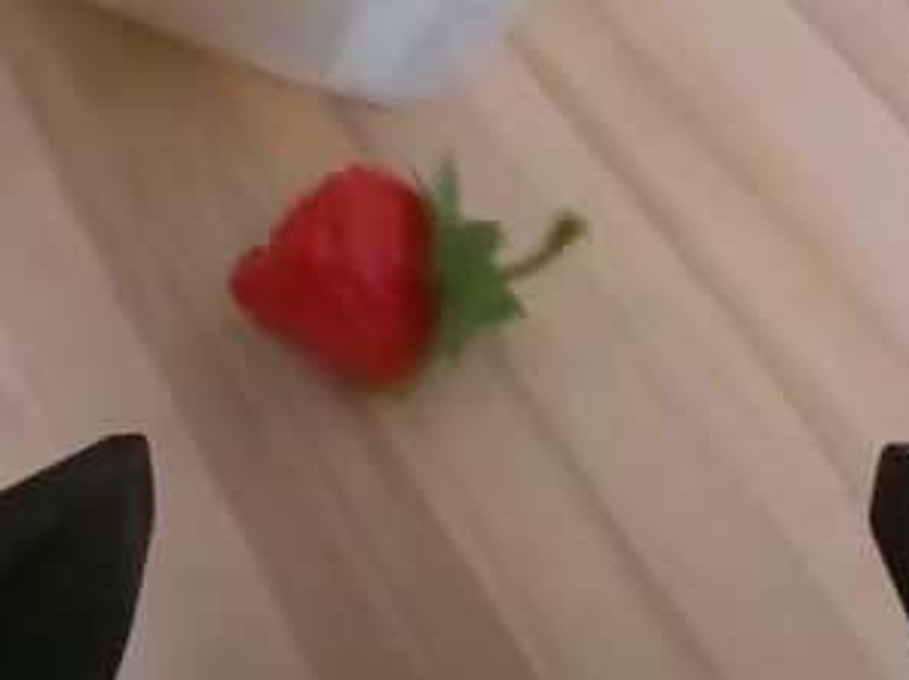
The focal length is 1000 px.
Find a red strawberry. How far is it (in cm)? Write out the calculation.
Position in the image: (377, 280)
Endpoints: (329, 181), (478, 330)
Span in the image = √((478 − 329)² + (330 − 181)²) = 211 px
Real span ≈ 3.2 cm
Distance = focal length × real span / span in the image = 1000 × 3.2 / 211 = 15.2 cm
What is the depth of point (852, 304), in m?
0.17
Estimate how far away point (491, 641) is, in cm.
14.7
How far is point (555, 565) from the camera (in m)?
0.15
